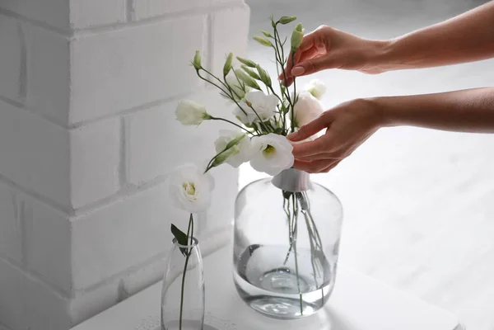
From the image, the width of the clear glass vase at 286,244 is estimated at 16 cm.
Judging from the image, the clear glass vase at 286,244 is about 24 cm long.
